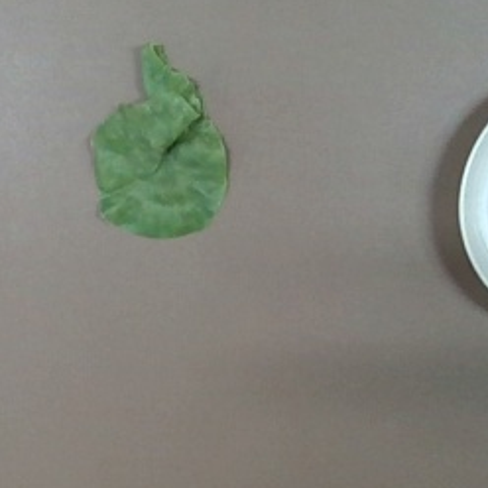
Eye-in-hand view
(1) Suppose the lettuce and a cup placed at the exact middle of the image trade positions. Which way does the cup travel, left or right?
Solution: left
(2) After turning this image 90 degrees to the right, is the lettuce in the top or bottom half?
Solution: top
